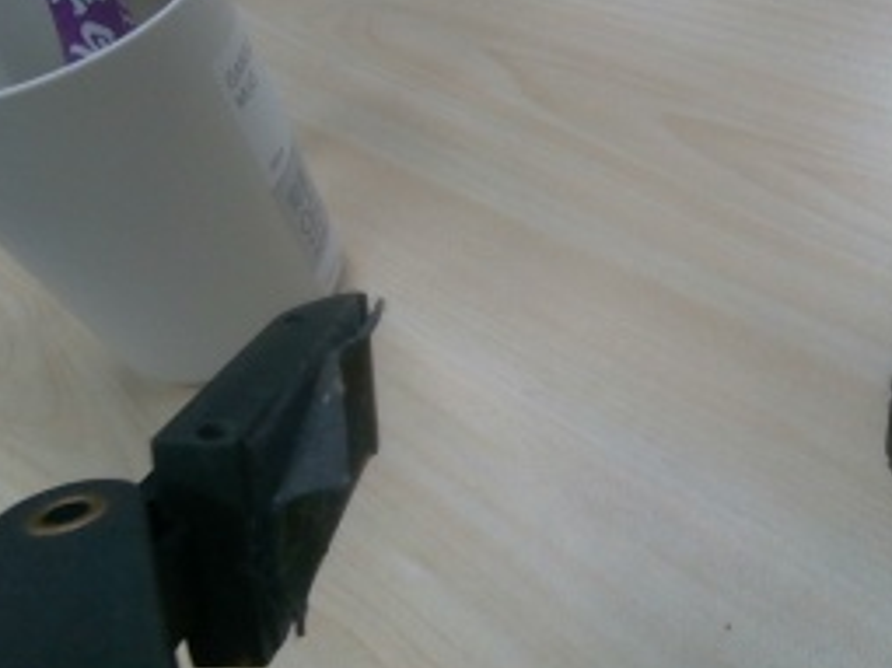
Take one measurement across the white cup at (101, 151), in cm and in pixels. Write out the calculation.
Physical size ≈ 7.2 cm
Opposite edges: (10, 249), (234, 8)
Apparent size = √((234 − 10)² + (249 − 8)²) = 329 px
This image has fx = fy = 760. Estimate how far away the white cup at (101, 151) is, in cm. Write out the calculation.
Depth = focal length × physical size / apparent size = 760 × 7.2 / 329 = 16.6 cm
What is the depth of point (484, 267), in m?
0.226
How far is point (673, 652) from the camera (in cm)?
15.1
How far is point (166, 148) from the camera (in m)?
0.158
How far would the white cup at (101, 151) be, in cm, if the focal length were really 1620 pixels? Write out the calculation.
Depth = focal length × physical size / apparent size = 1620 × 7.2 / 329 = 35.5 cm
